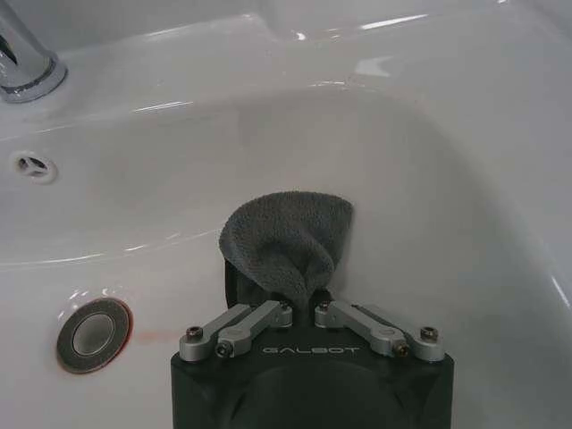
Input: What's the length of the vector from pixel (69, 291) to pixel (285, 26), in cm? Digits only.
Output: 27.7
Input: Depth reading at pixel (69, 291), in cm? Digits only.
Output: 29.7
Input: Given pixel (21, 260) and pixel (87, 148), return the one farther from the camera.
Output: pixel (21, 260)
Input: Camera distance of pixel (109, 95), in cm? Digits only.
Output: 24.4
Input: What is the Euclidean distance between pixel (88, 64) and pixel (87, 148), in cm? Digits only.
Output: 7.6
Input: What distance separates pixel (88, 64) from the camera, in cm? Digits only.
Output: 26.7
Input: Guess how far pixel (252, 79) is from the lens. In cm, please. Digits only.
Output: 23.5
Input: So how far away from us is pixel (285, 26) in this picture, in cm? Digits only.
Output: 25.2
